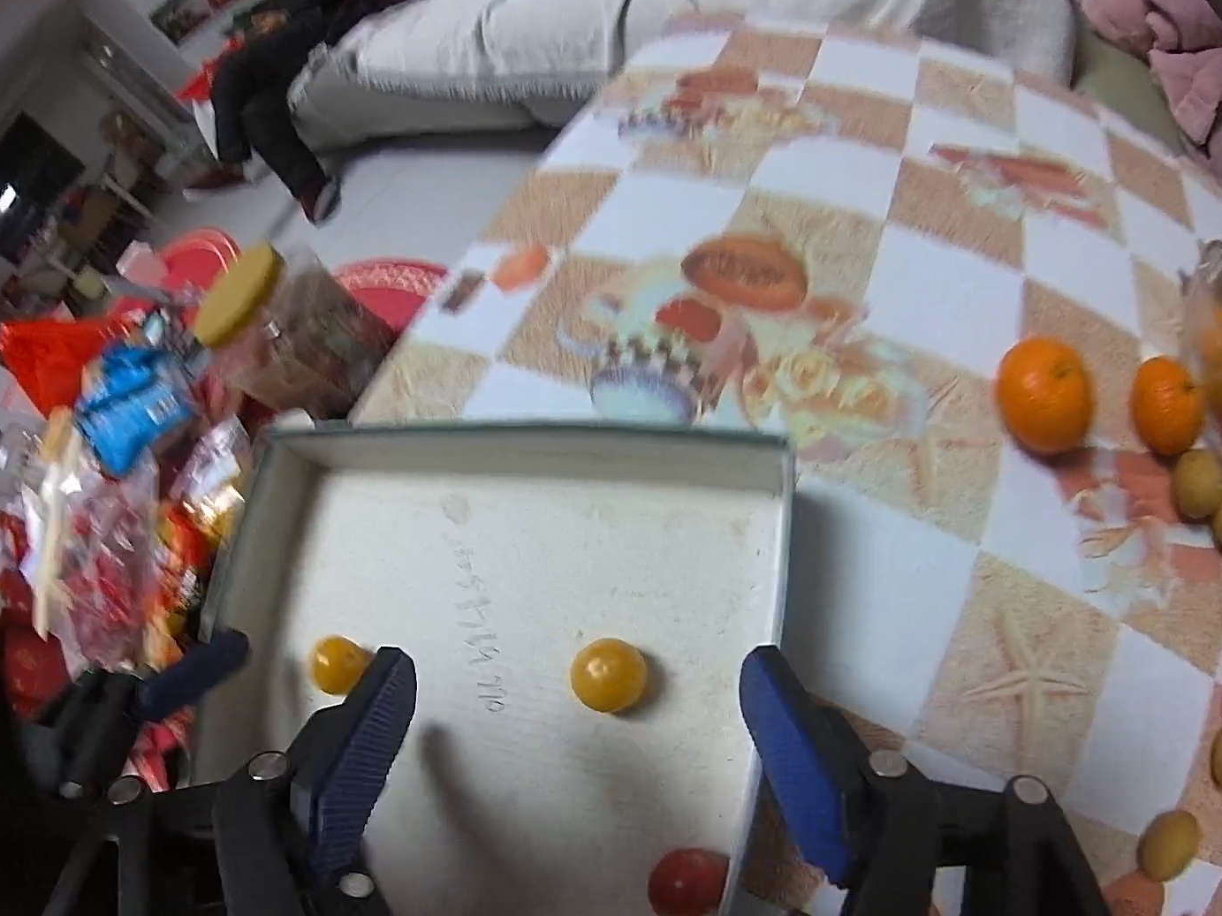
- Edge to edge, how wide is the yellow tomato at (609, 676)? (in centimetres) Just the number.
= 2.3
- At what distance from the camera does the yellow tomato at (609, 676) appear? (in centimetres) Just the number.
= 14.3
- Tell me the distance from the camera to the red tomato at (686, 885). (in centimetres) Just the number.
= 11.8
